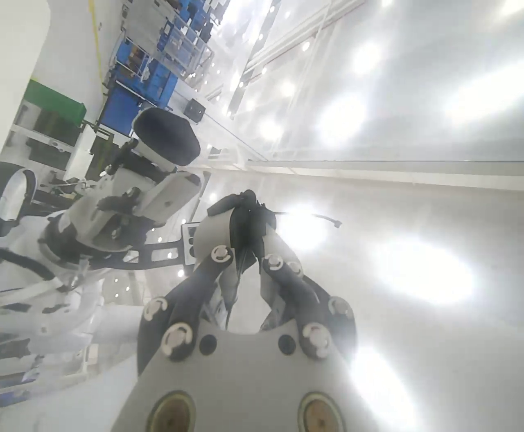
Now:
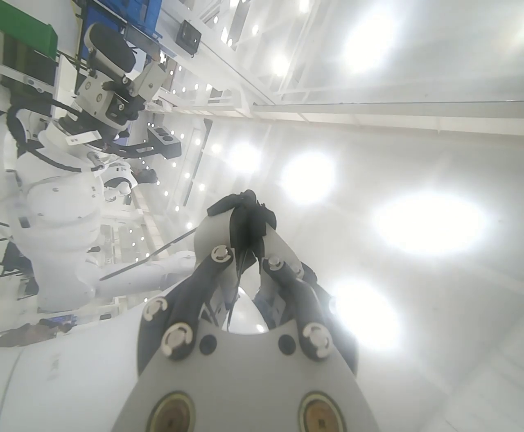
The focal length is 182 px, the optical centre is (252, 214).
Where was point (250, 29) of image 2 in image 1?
[245, 105]
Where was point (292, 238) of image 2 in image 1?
hidden
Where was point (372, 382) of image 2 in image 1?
out of view
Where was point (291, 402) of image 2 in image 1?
on the gripper
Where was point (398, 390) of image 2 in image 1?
out of view
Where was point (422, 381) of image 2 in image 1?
out of view
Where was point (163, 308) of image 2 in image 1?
on the gripper
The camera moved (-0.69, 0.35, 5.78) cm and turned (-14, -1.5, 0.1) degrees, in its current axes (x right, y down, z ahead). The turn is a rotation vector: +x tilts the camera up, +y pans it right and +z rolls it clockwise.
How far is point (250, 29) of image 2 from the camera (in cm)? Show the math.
Same point in image 1: (245, 105)
Lens distortion: small
Corrected for the turn = (245, 105) rotated by (14, 1.5, -0.1) degrees = (249, 33)
Disparity in y = 33 - 29 = 4 px, too small to triangulate
Depth ≈ 423.3 cm
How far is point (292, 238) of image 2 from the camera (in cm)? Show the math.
Same point in image 1: hidden, so can't triangulate
Depth ≈ 309.6 cm
